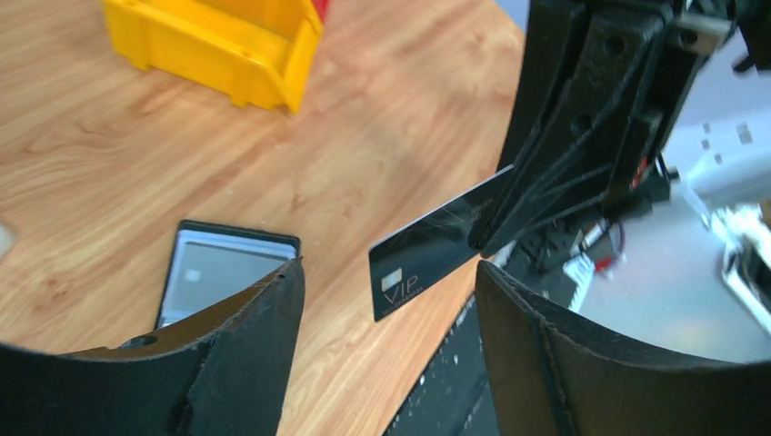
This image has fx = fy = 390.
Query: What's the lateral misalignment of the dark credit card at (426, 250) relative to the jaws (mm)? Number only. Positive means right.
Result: 17
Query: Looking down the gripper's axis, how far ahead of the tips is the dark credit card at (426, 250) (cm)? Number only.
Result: 2.4
